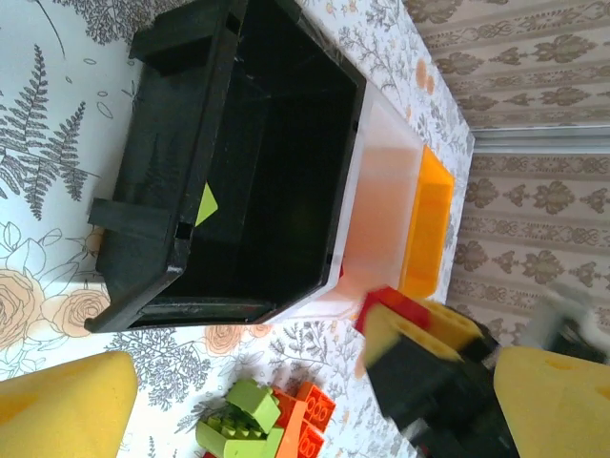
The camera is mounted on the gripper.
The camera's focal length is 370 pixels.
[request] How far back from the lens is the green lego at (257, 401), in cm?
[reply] approximately 28.0 centimetres
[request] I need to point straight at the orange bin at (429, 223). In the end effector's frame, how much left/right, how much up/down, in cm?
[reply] right: 14.1 centimetres and down: 11.4 centimetres
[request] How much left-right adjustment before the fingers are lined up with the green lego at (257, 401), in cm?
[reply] left: 4.0 centimetres
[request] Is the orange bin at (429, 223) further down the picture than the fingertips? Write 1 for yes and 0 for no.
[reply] 0
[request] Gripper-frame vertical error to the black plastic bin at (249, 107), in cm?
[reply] up: 3.4 centimetres
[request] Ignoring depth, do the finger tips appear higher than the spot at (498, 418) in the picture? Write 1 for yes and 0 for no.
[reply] 1
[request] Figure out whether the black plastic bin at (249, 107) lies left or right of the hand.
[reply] left
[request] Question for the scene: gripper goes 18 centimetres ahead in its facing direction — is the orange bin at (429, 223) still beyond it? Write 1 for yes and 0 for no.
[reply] 1
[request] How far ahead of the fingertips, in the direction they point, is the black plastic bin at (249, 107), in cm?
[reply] approximately 21.0 centimetres
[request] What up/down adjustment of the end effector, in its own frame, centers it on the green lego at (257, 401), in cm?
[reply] down: 16.7 centimetres
